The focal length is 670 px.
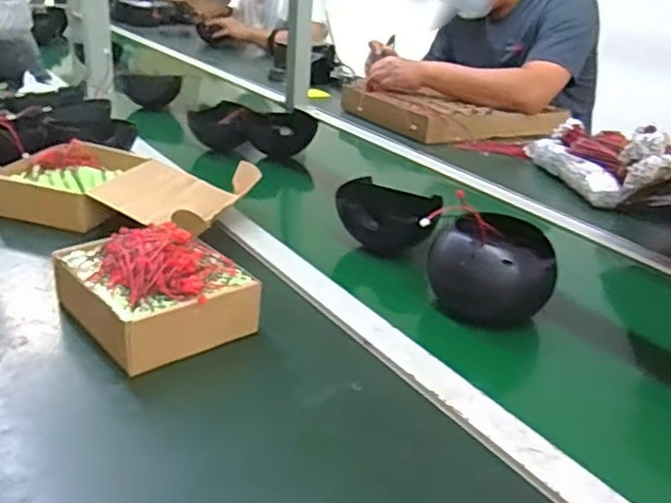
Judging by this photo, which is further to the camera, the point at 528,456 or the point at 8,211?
the point at 8,211

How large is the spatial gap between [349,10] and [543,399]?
5.532 feet

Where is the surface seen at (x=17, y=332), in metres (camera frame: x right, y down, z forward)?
(-0.289, 0.073, 0.611)

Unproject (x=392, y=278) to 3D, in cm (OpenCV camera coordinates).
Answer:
(7.2, 3.3, 83.7)

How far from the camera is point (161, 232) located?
66.5 cm

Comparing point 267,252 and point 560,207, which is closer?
point 267,252

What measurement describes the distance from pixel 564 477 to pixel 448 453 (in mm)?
85

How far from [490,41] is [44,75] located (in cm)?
107.5

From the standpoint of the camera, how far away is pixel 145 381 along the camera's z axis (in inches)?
22.29

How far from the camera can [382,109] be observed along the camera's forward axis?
1.384 meters

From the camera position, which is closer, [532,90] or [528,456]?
[528,456]

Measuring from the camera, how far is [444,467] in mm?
494

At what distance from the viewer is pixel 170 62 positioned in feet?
9.023

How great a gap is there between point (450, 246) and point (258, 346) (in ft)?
0.723

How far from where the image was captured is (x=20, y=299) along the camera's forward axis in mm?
666

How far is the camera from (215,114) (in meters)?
1.178

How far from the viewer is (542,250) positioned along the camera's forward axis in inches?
26.88

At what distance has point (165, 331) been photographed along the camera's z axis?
0.570 metres

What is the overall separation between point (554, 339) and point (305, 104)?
32.64 inches

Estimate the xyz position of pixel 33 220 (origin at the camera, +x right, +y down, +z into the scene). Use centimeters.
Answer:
(-37.8, -3.9, 84.0)

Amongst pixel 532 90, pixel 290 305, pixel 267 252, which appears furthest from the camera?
pixel 532 90

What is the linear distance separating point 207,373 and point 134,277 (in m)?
0.105

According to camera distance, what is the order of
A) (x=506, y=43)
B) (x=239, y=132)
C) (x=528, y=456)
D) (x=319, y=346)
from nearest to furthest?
(x=528, y=456)
(x=319, y=346)
(x=239, y=132)
(x=506, y=43)
